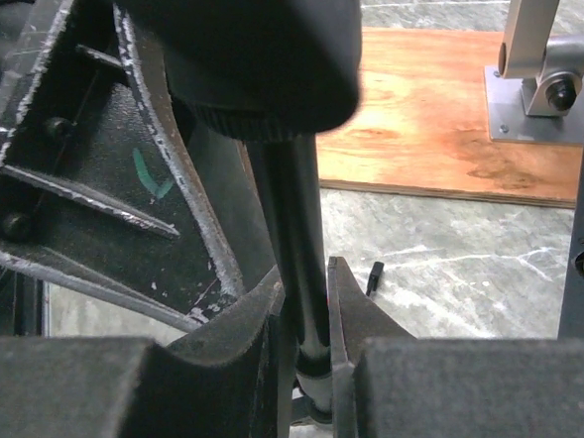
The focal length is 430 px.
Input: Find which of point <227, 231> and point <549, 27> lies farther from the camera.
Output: Point <549, 27>.
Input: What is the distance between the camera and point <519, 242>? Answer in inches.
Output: 13.0 inches.
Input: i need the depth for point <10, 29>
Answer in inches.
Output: 6.2 inches.
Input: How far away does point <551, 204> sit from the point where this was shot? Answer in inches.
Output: 13.3 inches.
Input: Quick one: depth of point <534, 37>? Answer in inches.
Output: 12.4 inches.
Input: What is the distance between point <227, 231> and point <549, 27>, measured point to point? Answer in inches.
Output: 12.1 inches.
